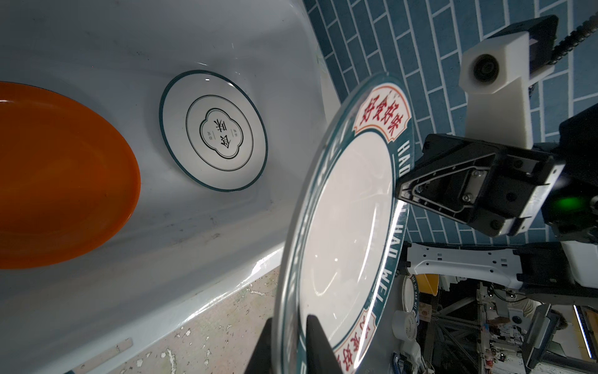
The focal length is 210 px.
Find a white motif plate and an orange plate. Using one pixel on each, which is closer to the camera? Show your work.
White motif plate: at (210, 120), depth: about 34.3 cm
Orange plate: at (69, 169), depth: about 20.6 cm
Comparison: 20.6 < 34.3
Answer: orange plate
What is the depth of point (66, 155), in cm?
20.5
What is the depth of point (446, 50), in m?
0.525
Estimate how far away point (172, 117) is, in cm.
30.3
